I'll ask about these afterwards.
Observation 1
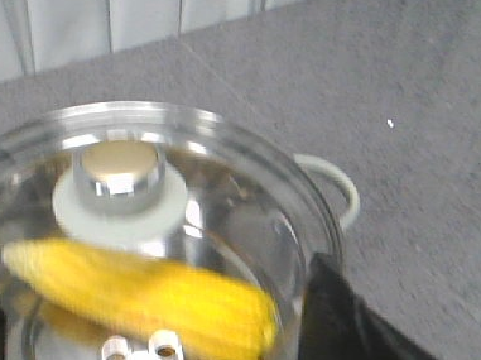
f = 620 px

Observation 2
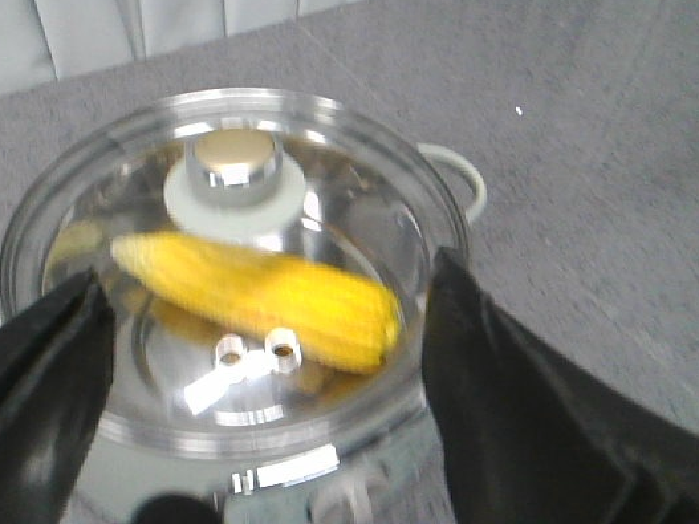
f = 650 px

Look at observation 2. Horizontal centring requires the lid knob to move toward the right.
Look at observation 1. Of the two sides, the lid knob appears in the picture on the left.
